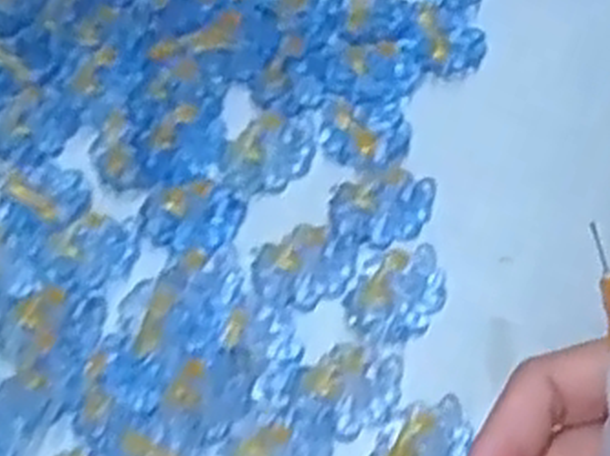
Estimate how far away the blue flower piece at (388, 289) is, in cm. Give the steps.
Opposite edges: (433, 251), (355, 332)
Real span ≈ 3.9 cm
Apparent span = sqrt((433 - 355)^2 + (332 - 251)^2) = 112 px
Focal length ≈ 1020 px
Distance = focal length * real span / apparent span = 1020 * 3.9 / 112 = 35.5 cm
